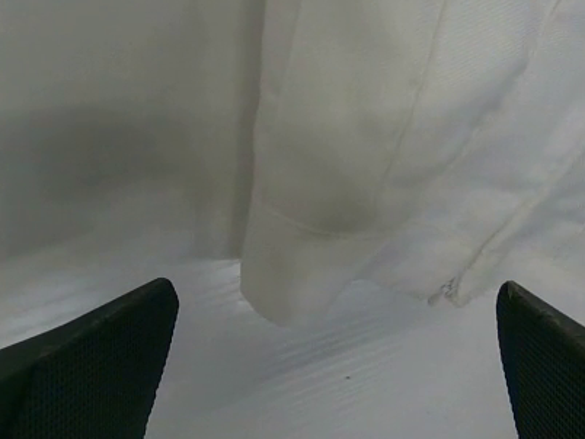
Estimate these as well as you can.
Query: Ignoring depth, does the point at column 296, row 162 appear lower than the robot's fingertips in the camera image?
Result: no
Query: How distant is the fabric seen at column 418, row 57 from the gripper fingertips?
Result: 6.6 centimetres
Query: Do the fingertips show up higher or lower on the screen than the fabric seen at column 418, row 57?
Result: lower
